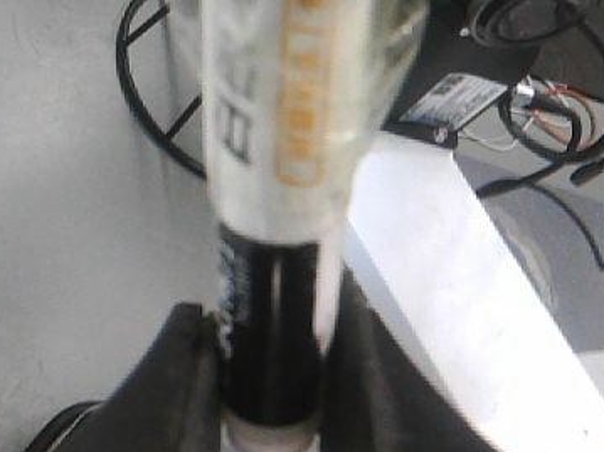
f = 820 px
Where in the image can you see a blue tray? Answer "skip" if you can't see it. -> skip
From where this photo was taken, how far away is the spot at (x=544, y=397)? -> Somewhere near 55.0 centimetres.
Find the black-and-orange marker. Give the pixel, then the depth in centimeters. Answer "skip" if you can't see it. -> (x=285, y=148), 8.3 centimetres
